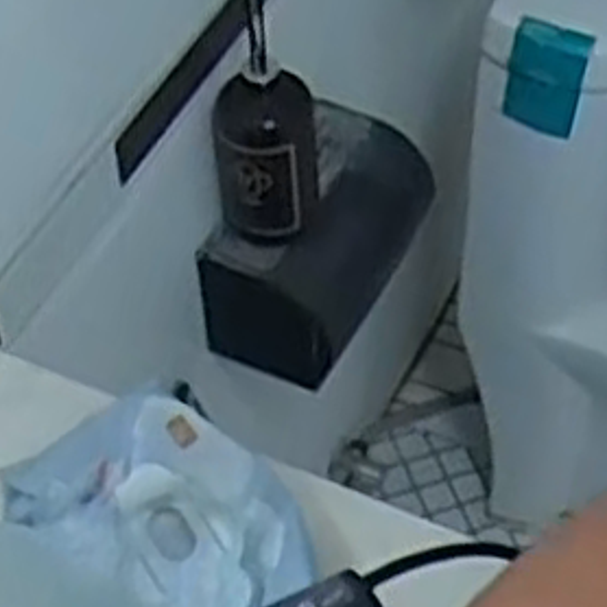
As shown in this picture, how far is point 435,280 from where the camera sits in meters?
1.691

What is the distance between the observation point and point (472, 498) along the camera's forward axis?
6.258ft

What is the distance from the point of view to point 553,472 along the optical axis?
172.7 centimetres

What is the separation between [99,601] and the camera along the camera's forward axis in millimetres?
717

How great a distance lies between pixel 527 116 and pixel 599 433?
0.470m

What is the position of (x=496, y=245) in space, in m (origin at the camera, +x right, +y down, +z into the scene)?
(0.205, -0.060, 1.471)

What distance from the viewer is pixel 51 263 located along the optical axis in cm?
142.0

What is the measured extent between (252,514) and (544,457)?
3.382 ft

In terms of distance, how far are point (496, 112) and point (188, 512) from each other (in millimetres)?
712

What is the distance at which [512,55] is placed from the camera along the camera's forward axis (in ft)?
4.188

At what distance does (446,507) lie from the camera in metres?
1.926

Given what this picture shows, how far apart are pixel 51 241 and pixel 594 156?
541 millimetres

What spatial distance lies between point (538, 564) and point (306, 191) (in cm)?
75.1

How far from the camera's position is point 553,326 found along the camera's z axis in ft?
4.974

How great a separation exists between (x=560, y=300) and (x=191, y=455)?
0.825 meters

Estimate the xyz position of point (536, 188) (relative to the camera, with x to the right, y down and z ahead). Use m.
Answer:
(0.234, -0.114, 1.401)

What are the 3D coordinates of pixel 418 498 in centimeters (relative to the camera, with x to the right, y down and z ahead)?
(16.2, 27.6, 193.8)

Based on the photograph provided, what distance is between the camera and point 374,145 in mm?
1222
